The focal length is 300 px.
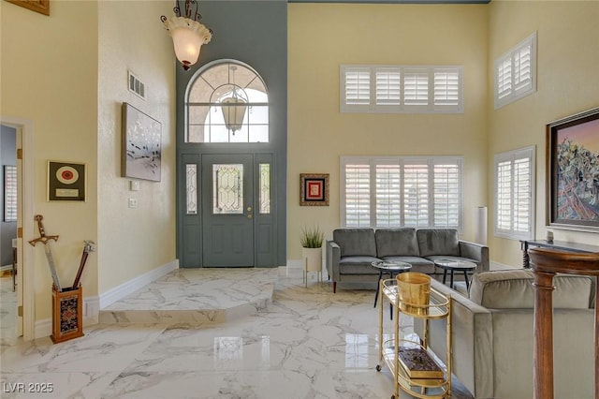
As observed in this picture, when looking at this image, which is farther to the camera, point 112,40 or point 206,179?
point 206,179

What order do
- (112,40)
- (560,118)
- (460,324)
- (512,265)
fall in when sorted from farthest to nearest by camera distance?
(512,265), (560,118), (112,40), (460,324)

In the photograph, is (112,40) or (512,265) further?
(512,265)

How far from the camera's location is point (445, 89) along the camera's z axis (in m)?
5.92

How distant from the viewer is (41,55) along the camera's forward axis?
10.1ft

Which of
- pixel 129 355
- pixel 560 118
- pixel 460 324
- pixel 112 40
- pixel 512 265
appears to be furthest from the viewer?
pixel 512 265

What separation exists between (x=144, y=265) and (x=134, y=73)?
8.86ft

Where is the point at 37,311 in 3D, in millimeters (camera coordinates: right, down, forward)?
(-2670, 1142, 3076)

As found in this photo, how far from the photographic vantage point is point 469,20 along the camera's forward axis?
5.92 metres

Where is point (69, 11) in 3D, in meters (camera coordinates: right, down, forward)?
(-2.44, -2.00, 3.21)

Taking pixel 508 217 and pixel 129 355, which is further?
pixel 508 217

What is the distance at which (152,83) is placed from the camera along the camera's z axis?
4.65 m

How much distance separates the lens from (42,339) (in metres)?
3.03

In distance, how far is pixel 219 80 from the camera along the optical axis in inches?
225

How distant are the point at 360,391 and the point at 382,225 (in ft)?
12.9

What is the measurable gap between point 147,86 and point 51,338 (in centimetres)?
342

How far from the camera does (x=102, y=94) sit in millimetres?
3465

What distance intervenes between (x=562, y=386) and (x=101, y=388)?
316cm

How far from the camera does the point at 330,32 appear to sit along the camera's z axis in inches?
232

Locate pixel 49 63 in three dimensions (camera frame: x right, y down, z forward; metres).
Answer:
(-2.58, -1.40, 3.11)

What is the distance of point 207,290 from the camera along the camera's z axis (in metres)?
4.16

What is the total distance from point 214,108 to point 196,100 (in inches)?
15.0

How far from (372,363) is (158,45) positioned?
17.6 ft
